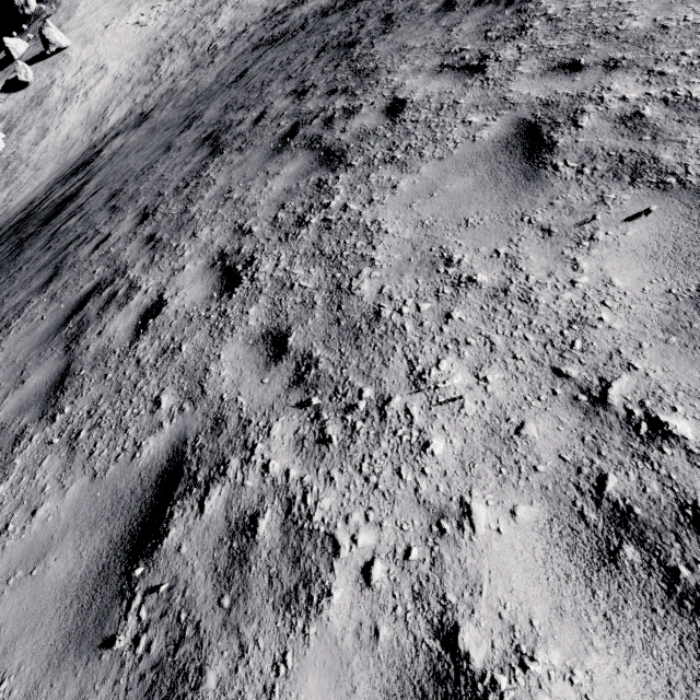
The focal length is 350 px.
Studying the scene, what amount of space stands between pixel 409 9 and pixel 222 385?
962 cm

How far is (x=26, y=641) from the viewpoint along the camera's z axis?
2.02 m

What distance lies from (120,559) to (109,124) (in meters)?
35.0

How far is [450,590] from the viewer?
1.47 m

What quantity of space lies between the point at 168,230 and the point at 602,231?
216 inches

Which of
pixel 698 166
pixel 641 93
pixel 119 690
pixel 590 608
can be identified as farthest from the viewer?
pixel 641 93

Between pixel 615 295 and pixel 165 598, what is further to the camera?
pixel 615 295

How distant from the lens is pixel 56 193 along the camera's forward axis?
56.0 feet

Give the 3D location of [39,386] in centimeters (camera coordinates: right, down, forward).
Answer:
(-344, 41, 388)

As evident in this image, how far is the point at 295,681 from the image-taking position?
147 cm

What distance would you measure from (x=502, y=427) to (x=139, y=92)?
125 ft

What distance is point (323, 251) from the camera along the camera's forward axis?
333cm

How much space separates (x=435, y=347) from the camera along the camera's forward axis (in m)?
2.21

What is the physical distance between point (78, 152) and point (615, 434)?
117ft

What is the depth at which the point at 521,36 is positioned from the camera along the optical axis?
4.53 m

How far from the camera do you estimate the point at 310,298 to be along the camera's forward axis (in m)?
2.96

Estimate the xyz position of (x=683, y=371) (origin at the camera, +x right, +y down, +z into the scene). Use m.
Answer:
(1.59, 0.10, 1.67)

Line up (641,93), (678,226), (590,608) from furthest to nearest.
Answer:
(641,93)
(678,226)
(590,608)

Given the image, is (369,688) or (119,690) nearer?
(369,688)

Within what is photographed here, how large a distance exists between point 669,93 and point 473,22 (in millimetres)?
4176

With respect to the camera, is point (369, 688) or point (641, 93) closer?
point (369, 688)

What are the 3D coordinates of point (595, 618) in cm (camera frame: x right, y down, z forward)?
(90, 99, 129)

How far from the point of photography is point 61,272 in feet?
21.4
